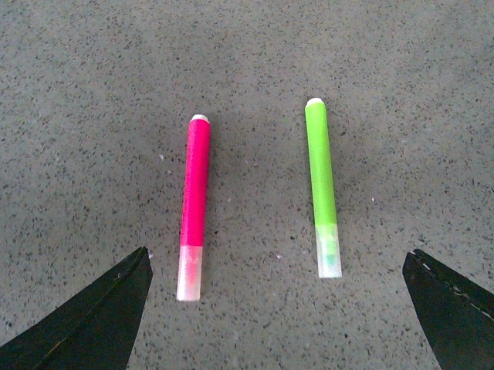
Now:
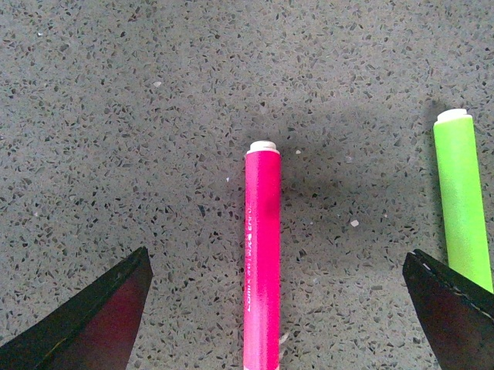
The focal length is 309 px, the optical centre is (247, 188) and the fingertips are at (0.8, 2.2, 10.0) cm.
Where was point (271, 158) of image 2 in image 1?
[202, 123]
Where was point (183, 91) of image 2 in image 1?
[154, 89]
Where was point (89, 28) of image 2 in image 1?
[99, 52]
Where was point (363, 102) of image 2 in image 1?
[264, 96]
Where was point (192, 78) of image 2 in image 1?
[161, 81]
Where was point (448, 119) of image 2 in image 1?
[310, 103]
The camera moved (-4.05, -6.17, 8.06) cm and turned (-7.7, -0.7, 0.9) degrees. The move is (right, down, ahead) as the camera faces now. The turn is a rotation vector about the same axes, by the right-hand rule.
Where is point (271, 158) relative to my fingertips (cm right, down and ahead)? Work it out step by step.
Match in image 1: (202, 123)
Lens distortion: small
Corrected for the turn = (202, 123) rotated by (7.7, 0.7, -0.9) degrees = (203, 79)
Shift in y = 79 − 158 = -79 px
Pixels from centre = 79 − 188 = -109 px
Depth = (focal length × move down − pixels from centre × move ahead) ÷ shift = (309 × (-6.17) − (-109) × 8.06) ÷ (-79) = (-1906.53 − (-878.54)) ÷ (-79) = -1027.99 ÷ (-79) = 13.0 cm
Right of the camera = (x − centre x) × depth ÷ focal length = (271 − 247) × 13.0 ÷ 309 = 1.0 cm
Down from the camera = (y − centre y) × depth ÷ focal length = (158 − 188) × 13.0 ÷ 309 = -1.3 cm
From the fingertips = (right, down, depth) − fingertips = (1.0, -1.3, 13.0) − (0.8, 2.2, 10.0) = (0.2, -3.5, 3.0) cm
Between the fingers? no
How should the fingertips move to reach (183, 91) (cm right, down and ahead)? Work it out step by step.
Match in image 1: (154, 89)
Lens distortion: small
Corrected for the turn = (154, 89) rotated by (7.7, 0.7, -0.9) degrees = (151, 43)
Shift in y = 43 − 91 = -48 px
Pixels from centre = 43 − 188 = -145 px
Depth = (focal length × move down − pixels from centre × move ahead) ÷ shift = (309 × (-6.17) − (-145) × 8.06) ÷ (-48) = (-1906.53 − (-1168.7)) ÷ (-48) = -737.83 ÷ (-48) = 15.4 cm
Right of the camera = (x − centre x) × depth ÷ focal length = (183 − 247) × 15.4 ÷ 309 = -3.2 cm
Down from the camera = (y − centre y) × depth ÷ focal length = (91 − 188) × 15.4 ÷ 309 = -4.8 cm
From the fingertips = (right, down, depth) − fingertips = (-3.2, -4.8, 15.4) − (0.8, 2.2, 10.0) = (-4.0, -7.0, 5.4) cm
Between the fingers? no
